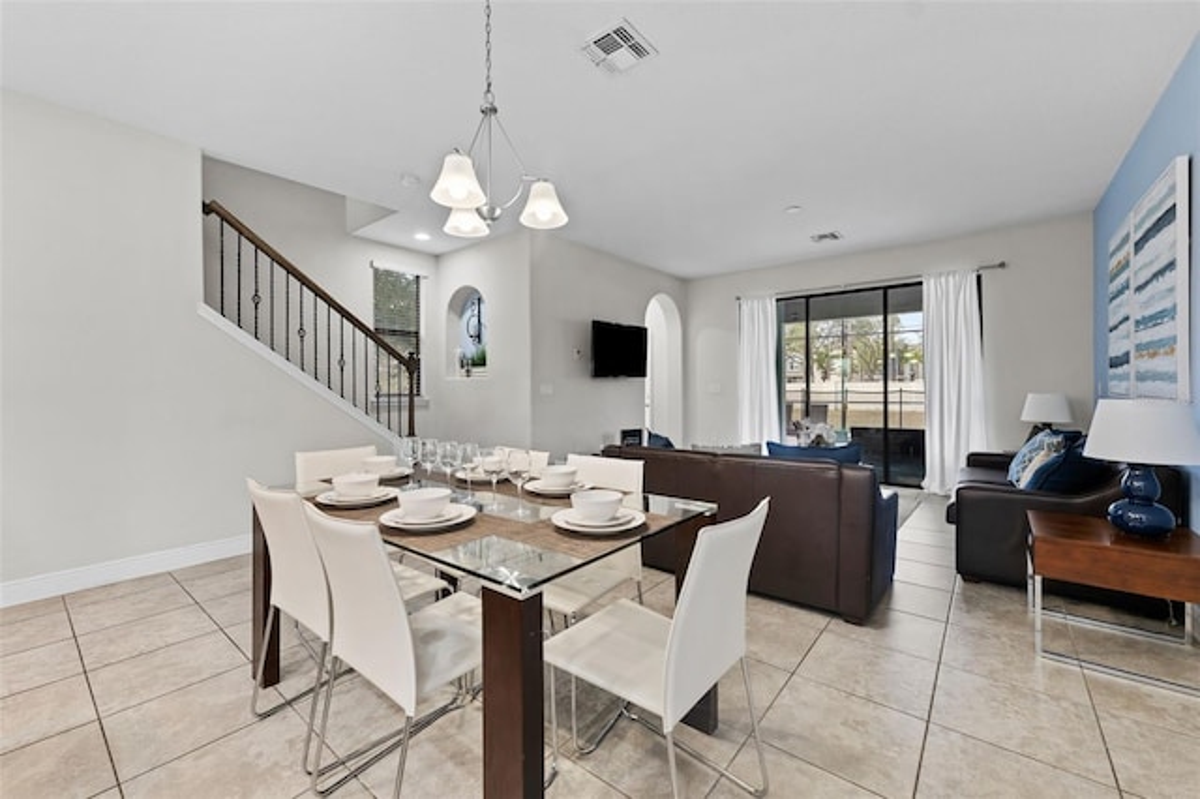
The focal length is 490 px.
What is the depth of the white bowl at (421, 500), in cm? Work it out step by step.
Edge pixels: (398, 502), (450, 502)
Real size ≈ 16.2 cm
Apparent size = 450 - 398 = 52 px
Distance from the camera = focal length * real size / apparent size = 490 * 16.2 / 52 = 152.7 cm
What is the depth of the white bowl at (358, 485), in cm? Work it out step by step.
Edge pixels: (332, 487), (379, 482)
Real size ≈ 17.6 cm
Apparent size = sqrt((379 - 332)^2 + (487 - 482)^2) = 47 px
Distance from the camera = focal length * real size / apparent size = 490 * 17.6 / 47 = 183.5 cm
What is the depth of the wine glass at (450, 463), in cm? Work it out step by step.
Edge pixels: (446, 441), (449, 480)
Real size ≈ 16.9 cm
Apparent size = sqrt((449 - 446)^2 + (480 - 441)^2) = 39 px
Distance from the camera = focal length * real size / apparent size = 490 * 16.9 / 39 = 212.3 cm
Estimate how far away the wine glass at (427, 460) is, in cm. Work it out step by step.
Edge pixels: (428, 438), (428, 477)
Real size ≈ 17.4 cm
Apparent size = 477 - 438 = 39 px
Distance from the camera = focal length * real size / apparent size = 490 * 17.4 / 39 = 218.6 cm
